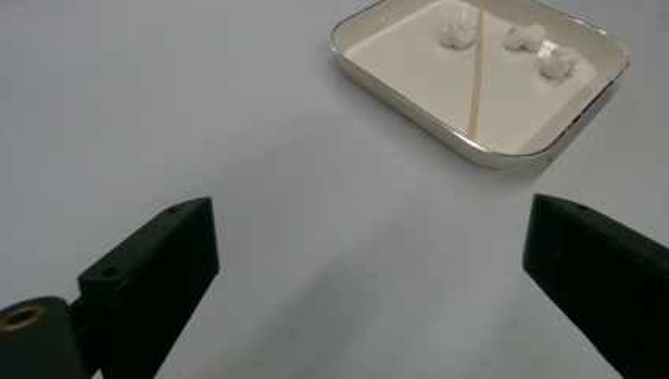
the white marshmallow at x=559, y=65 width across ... 22 millimetres
